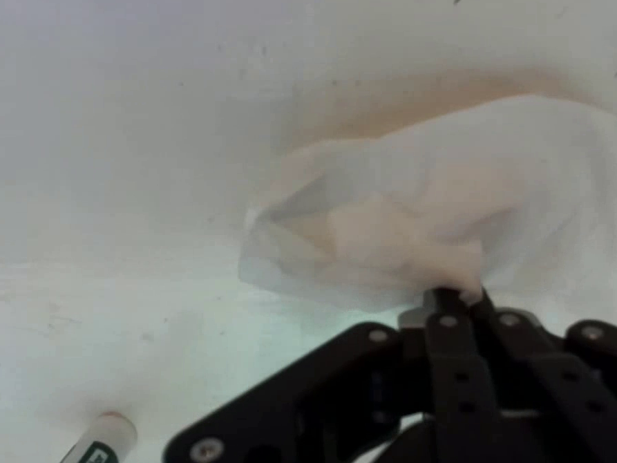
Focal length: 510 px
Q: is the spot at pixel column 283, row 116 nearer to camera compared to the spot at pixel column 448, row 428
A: no
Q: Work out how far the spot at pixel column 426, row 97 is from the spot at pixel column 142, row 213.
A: approx. 111mm
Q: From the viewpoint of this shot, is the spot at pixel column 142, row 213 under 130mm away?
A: no
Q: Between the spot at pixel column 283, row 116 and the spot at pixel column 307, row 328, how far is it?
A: approx. 82mm
